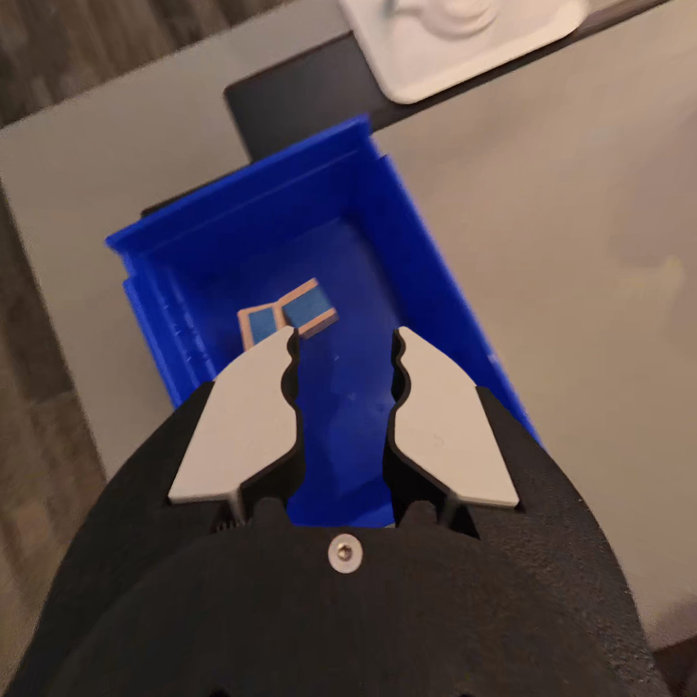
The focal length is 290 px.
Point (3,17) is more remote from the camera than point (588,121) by 0.876 m.
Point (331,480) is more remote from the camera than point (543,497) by 0.230 m.
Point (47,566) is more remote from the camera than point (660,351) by 0.745 m.
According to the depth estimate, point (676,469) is 0.280 m from the camera.
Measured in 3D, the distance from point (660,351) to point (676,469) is 0.113 m.
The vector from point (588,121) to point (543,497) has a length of 0.420 m.
